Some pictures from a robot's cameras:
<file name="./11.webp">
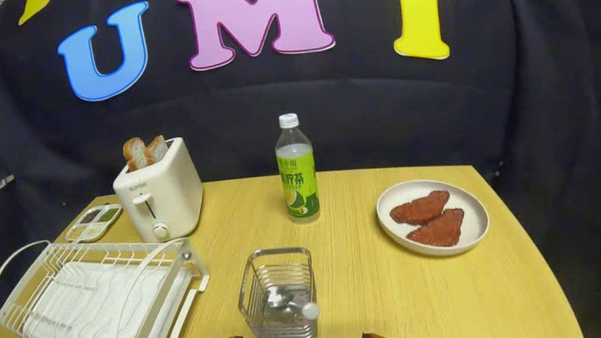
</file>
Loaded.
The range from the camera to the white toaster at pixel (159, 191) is 458 millimetres.
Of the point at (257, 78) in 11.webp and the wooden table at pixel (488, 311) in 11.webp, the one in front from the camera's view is the wooden table at pixel (488, 311) in 11.webp.
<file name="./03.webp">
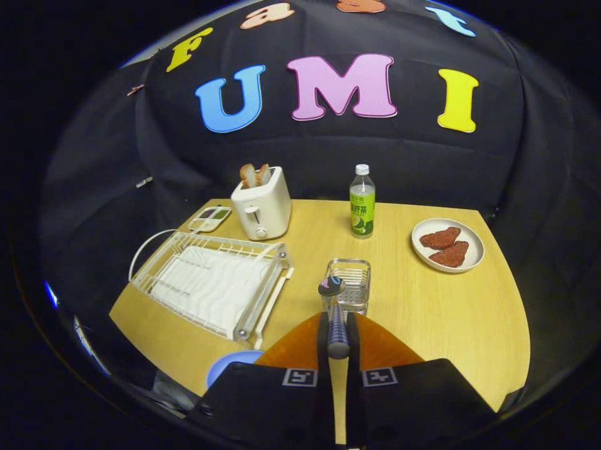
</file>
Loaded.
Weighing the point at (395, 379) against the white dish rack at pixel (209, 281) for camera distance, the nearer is the point at (395, 379).
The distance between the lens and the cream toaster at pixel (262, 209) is 518 millimetres.
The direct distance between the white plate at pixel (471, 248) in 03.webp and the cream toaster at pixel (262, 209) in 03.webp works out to 549 millimetres.
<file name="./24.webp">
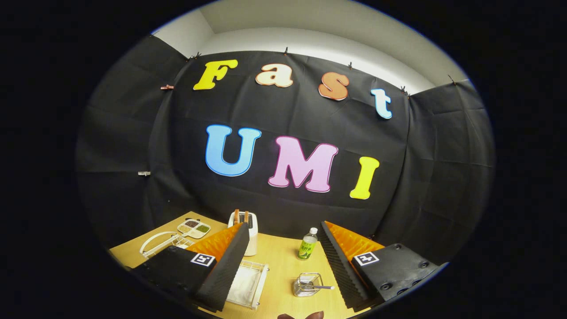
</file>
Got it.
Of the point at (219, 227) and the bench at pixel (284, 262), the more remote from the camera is the point at (219, 227).
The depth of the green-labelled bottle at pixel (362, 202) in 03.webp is 450 millimetres.
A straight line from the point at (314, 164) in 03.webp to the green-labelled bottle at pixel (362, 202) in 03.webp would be 341 millimetres long.
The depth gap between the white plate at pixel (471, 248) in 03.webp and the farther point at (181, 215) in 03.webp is 640 millimetres.
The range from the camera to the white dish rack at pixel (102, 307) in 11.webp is 335 millimetres.
